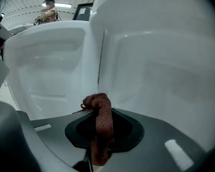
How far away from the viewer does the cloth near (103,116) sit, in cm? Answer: 8.7 centimetres
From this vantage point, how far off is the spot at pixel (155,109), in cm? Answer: 17.7 centimetres
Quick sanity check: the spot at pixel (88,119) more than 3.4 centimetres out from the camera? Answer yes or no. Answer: yes
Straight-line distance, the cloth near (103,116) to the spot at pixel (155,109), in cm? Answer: 21.1 centimetres
